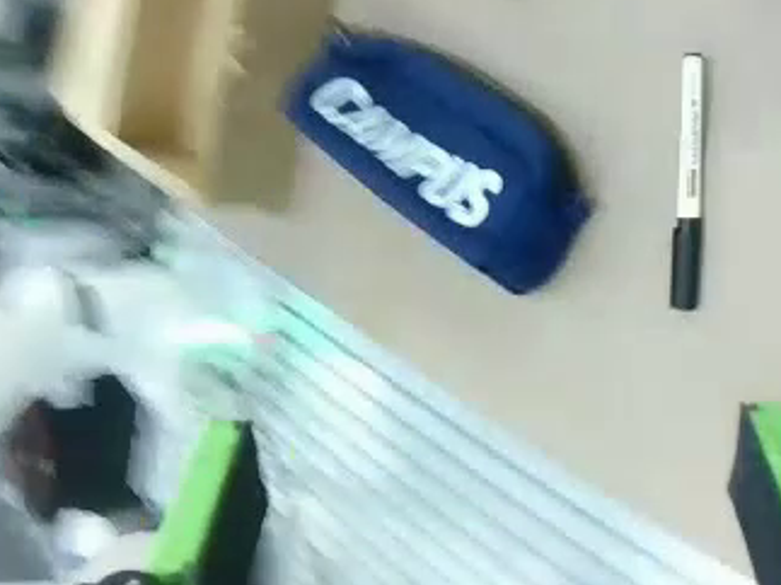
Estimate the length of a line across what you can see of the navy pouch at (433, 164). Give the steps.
True size ≈ 9.6 cm
Edge pixels: (398, 212), (490, 87)
Size in pixels = √((490 − 398)² + (212 − 87)²) = 155 px
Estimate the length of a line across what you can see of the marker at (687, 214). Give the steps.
True size ≈ 13.8 cm
Edge pixels: (683, 310), (696, 54)
Size in pixels = √((696 − 683)² + (310 − 54)²) = 256 px
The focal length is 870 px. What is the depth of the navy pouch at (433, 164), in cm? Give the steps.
Depth = focal length × true size / size in pixels = 870 × 9.6 / 155 = 53.9 cm
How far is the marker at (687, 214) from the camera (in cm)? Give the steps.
Depth = focal length × true size / size in pixels = 870 × 13.8 / 256 = 46.9 cm
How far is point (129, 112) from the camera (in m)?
0.757
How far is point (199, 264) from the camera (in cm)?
99.6
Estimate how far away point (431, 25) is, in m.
0.594
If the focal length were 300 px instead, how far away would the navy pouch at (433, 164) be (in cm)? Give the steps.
Depth = focal length × true size / size in pixels = 300 × 9.6 / 155 = 18.6 cm
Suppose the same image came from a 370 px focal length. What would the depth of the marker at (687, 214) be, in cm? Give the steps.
Depth = focal length × true size / size in pixels = 370 × 13.8 / 256 = 19.9 cm
